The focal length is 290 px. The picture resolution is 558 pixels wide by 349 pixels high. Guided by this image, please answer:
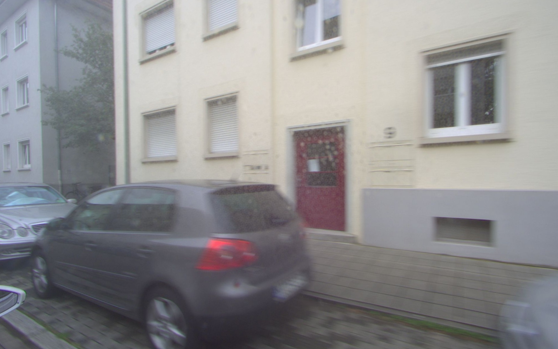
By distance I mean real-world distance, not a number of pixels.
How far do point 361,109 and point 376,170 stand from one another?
3.93ft

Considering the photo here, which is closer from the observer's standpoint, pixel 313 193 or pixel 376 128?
pixel 376 128

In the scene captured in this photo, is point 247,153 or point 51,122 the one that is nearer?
point 247,153

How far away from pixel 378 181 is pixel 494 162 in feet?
5.80

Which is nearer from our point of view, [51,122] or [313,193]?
[313,193]

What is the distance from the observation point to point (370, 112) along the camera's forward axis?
5.45 meters

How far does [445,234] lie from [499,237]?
753 millimetres

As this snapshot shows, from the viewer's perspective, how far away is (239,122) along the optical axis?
7.16 meters

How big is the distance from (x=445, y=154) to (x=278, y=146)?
340 centimetres

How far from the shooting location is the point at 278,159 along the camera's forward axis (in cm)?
672

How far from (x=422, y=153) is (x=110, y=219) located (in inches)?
187

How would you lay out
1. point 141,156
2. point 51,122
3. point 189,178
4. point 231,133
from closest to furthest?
point 231,133
point 189,178
point 141,156
point 51,122

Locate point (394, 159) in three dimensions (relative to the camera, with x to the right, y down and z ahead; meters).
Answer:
(2.10, -0.26, 5.23)

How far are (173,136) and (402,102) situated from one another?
21.5 feet

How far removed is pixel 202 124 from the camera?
790cm

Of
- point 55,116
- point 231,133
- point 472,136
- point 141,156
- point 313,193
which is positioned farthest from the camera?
point 55,116

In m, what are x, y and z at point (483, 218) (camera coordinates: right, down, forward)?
(3.16, 0.66, 4.43)

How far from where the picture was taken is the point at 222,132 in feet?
25.3

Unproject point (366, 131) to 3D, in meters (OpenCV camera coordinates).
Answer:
(1.69, -0.79, 5.54)

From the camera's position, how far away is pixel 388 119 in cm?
528

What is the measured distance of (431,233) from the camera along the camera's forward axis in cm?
481

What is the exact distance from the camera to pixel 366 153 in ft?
18.3

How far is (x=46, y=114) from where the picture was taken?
13.9 meters
